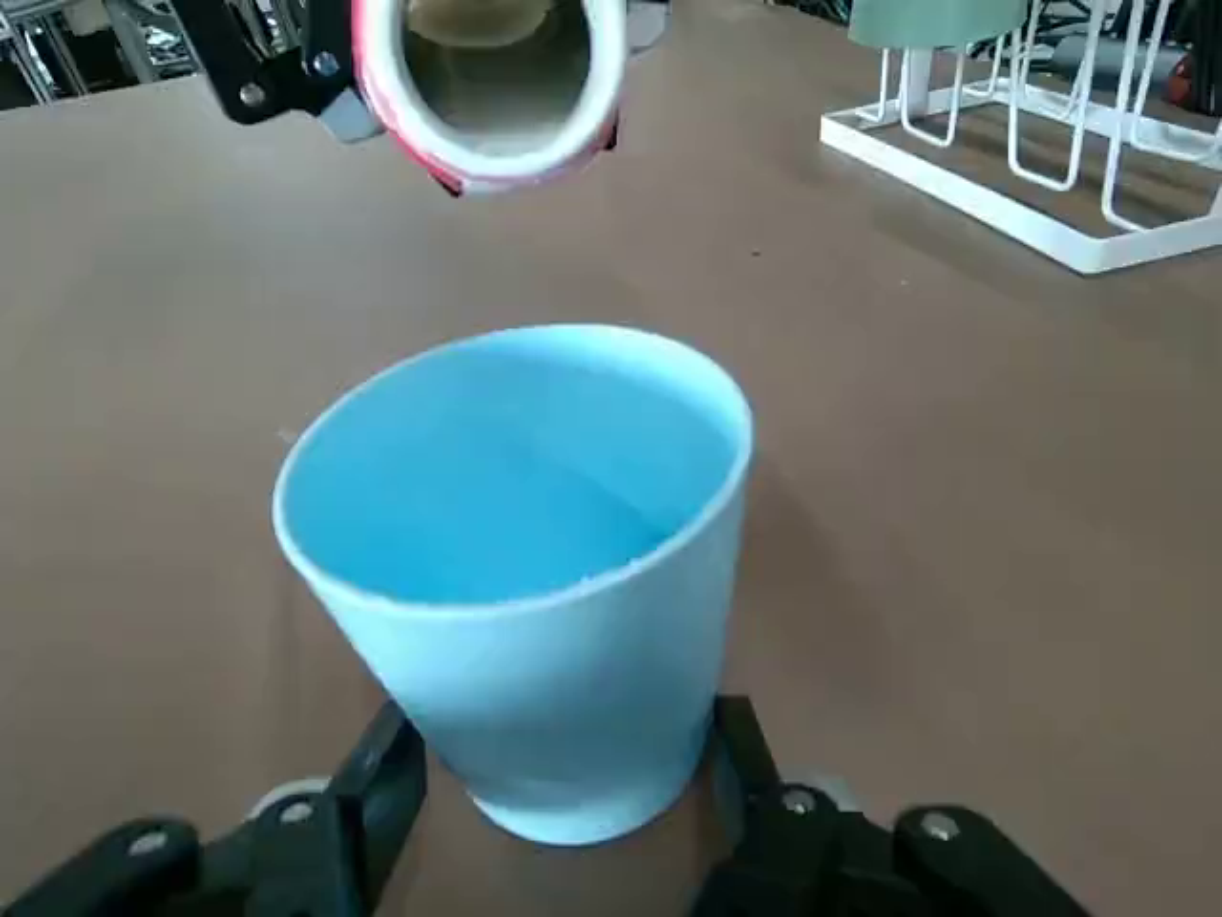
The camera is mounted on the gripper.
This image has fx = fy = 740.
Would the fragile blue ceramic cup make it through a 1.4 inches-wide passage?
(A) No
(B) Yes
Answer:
(A)
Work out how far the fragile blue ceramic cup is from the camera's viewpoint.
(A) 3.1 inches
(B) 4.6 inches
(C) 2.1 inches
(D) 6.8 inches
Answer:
(D)
